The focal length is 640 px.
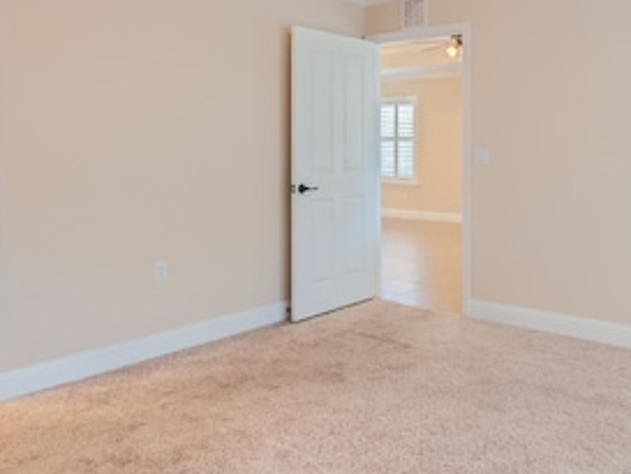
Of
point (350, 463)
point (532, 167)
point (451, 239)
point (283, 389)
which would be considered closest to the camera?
point (350, 463)

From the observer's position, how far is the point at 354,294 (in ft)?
17.1

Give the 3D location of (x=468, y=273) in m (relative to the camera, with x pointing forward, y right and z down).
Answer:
(4.74, 1.15, 0.27)

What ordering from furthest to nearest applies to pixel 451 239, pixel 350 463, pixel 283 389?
pixel 451 239
pixel 283 389
pixel 350 463

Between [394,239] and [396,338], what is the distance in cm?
459

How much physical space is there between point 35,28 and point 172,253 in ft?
4.90

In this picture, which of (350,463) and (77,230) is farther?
(77,230)

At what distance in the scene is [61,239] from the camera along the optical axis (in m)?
3.72

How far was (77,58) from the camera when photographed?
3652 mm

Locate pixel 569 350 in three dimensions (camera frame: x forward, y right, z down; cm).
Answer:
(391, 159, 70)

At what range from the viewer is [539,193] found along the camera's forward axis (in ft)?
14.0

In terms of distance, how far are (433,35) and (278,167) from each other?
1.57m

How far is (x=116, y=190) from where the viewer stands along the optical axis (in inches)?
154

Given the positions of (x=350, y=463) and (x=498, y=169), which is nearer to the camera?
(x=350, y=463)

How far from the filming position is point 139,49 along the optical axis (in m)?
3.89

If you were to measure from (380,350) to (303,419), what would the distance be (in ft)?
3.52

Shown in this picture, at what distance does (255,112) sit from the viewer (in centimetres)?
455

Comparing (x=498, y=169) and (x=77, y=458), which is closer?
(x=77, y=458)

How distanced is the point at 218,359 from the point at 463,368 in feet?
4.73

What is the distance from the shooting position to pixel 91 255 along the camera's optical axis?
385 cm

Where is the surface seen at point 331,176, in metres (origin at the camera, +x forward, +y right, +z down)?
(4.93, 0.15, -0.47)

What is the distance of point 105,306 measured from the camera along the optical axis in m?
3.93

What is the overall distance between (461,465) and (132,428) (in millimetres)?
1472
